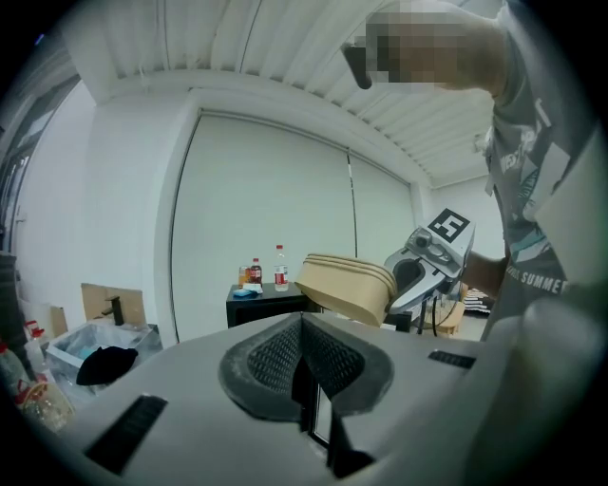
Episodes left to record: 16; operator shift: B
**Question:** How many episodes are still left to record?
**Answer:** There are 16 episodes left to record.

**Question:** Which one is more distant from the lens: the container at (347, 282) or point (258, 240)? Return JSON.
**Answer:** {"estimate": "point (258, 240)"}

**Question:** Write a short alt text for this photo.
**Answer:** A fisheye view from a gripper shows a person in a grey printed T-shirt in a white room, with a second gripper holding a tan object.

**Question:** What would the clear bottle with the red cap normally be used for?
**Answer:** Holding a drink

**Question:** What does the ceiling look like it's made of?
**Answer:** It looks like ribbed or corrugated metal sheeting painted white.

